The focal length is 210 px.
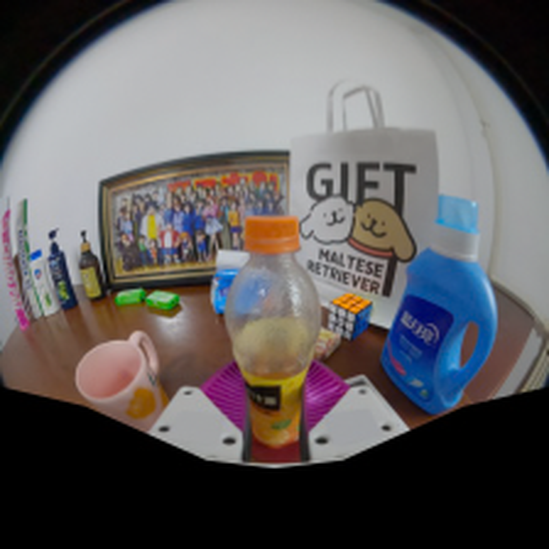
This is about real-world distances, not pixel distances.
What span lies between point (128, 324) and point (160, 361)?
0.17 meters

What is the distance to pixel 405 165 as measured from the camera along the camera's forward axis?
245 millimetres

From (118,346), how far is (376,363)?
0.35 metres

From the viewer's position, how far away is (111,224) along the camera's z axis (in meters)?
0.49

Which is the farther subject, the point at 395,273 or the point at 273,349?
the point at 395,273

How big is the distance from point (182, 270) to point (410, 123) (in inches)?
38.65

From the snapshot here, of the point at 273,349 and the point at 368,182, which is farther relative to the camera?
the point at 368,182

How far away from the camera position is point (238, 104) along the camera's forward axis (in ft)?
1.60

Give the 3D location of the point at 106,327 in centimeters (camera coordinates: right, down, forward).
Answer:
(-38.0, 12.1, 35.3)

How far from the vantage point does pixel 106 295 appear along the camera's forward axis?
50.4cm

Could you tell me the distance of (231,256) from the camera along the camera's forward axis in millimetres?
409

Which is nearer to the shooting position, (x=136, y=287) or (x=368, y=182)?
(x=368, y=182)

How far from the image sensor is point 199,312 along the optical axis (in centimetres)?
42.9

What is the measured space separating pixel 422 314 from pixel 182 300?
48.6cm

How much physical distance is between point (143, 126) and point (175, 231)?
0.40 metres

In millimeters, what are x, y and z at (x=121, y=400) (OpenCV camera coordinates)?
(-130, 108, 117)

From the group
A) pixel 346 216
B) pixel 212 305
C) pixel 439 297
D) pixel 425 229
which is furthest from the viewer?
pixel 212 305

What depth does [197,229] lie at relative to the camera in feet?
1.76

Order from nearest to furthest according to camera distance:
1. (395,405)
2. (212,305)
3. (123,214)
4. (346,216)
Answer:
(395,405), (346,216), (212,305), (123,214)

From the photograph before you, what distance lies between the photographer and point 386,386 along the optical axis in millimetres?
231

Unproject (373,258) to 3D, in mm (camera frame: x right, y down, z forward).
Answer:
(164, -25, 333)

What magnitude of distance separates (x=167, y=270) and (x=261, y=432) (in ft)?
1.70

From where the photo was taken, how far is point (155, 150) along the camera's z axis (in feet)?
1.63
